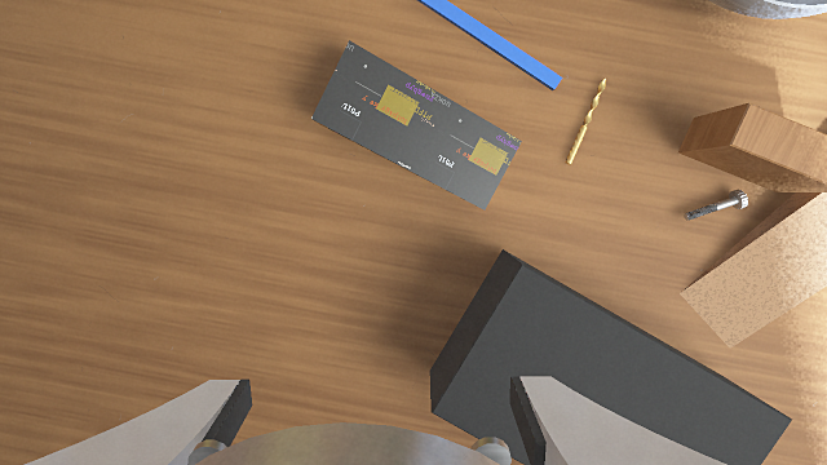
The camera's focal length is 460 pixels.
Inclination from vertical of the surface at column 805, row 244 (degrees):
78
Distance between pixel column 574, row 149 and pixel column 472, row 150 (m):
0.064
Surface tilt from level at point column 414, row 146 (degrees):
13
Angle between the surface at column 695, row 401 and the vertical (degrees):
90
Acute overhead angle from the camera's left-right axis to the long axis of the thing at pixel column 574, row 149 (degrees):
68
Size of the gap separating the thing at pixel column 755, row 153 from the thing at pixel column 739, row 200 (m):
0.008
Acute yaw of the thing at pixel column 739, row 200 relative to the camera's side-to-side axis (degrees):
20
